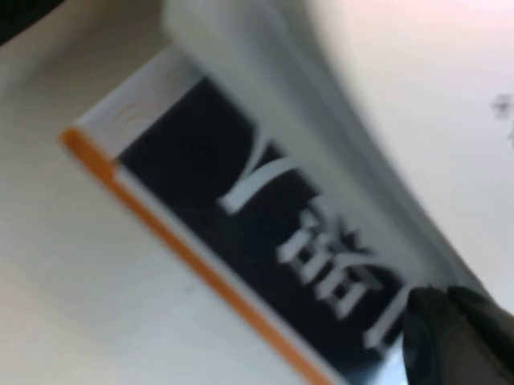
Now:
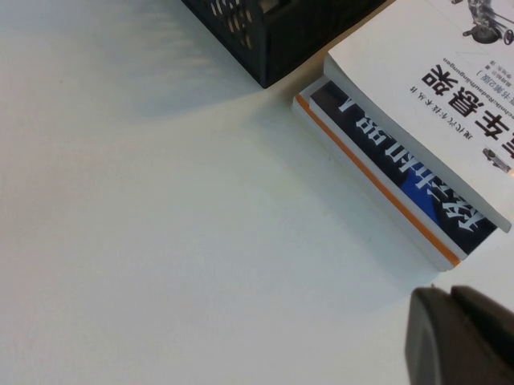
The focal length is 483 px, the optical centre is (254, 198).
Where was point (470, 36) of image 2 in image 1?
out of view
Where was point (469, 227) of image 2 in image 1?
out of view
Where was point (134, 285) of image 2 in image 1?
out of view
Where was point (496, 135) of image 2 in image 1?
out of view
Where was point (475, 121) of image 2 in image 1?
out of view
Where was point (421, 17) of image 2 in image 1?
out of view
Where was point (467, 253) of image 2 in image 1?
out of view
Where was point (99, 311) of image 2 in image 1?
out of view
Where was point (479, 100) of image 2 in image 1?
out of view
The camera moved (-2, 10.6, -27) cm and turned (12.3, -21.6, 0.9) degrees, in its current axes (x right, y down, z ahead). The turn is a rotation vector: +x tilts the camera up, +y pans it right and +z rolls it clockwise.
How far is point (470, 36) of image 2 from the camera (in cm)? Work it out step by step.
In image 1: out of view, so can't triangulate
Estimated depth ≈ 39.1 cm
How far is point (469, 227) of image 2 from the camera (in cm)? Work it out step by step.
In image 1: out of view, so can't triangulate
Estimated depth ≈ 36.8 cm
